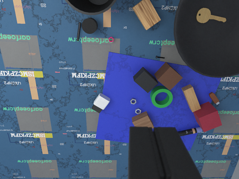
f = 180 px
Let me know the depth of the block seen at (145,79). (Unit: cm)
Maybe 36.3 cm.

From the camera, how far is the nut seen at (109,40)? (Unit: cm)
35.6 cm or so.

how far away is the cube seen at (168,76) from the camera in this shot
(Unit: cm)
Close to 35.2 cm.

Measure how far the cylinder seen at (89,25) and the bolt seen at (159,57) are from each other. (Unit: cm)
Roughly 15.3 cm in a straight line.

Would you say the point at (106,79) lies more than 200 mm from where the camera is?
Yes.

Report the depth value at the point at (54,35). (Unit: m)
0.357 m, roughly.

